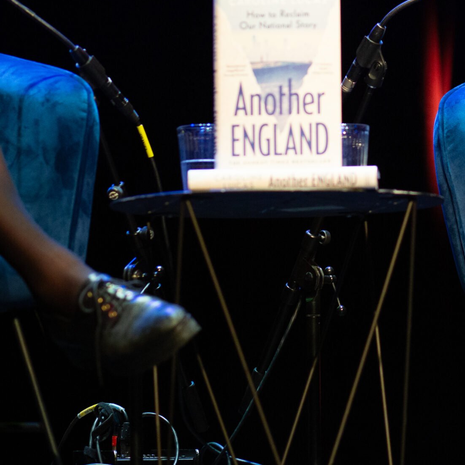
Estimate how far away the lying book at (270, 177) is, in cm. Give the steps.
Edge pixels: (187, 179), (377, 178)
Real size ≈ 24.0 cm
Size in the image = sqrt((377 - 187)^2 + (179 - 178)^2) = 190 px
Focal length ≈ 3050 px
Depth = focal length * real size / size in the image = 3050 * 24.0 / 190 = 385.3 cm
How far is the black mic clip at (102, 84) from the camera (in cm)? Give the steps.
Edge pixels: (74, 48), (137, 126)
Real size ≈ 14.2 cm
Size in the image = sqrt((137 - 74)^2 + (126 - 48)^2) = 100 px
Depth = focal length * real size / size in the image = 3050 * 14.2 / 100 = 433.1 cm
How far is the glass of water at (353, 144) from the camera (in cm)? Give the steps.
Edge pixels: (355, 123), (355, 166)
Real size ≈ 5.6 cm
Size in the image = 166 - 123 = 43 px
Depth = focal length * real size / size in the image = 3050 * 5.6 / 43 = 397.2 cm
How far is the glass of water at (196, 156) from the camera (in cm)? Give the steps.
Edge pixels: (181, 125), (187, 189)
Real size ≈ 8.3 cm
Size in the image = sqrt((187 - 181)^2 + (189 - 125)^2) = 64 px
Depth = focal length * real size / size in the image = 3050 * 8.3 / 64 = 395.5 cm
